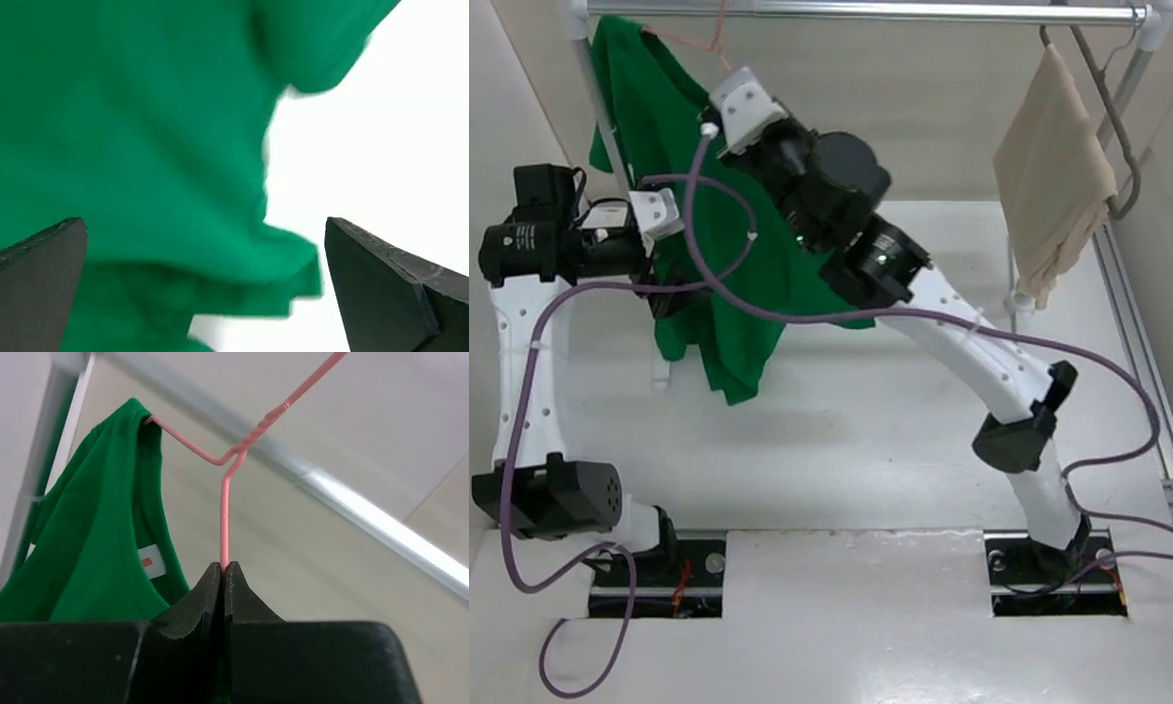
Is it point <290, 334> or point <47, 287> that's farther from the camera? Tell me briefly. Point <290, 334> is further away.
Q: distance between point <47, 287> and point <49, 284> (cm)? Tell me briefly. Just about 0.1 centimeters.
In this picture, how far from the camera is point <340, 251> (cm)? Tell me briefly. Around 13.3 centimeters.
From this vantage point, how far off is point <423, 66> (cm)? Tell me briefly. Maybe 50.5 centimeters.
